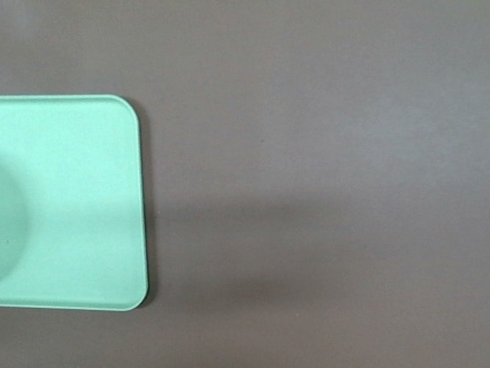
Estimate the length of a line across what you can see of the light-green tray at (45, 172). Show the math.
Physical span ≈ 26.7 cm
Edge pixels: (44, 97), (44, 307)
Apparent span = 307 - 97 = 210 px
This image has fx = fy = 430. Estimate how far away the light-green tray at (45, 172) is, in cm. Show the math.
Depth = focal length × physical span / apparent span = 430 × 26.7 / 210 = 54.7 cm
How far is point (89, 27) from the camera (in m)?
0.50
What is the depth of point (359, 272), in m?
0.52
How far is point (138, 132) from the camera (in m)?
0.52
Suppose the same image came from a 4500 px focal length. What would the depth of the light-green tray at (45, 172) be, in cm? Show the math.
Depth = focal length × physical span / apparent span = 4500 × 26.7 / 210 = 572.1 cm
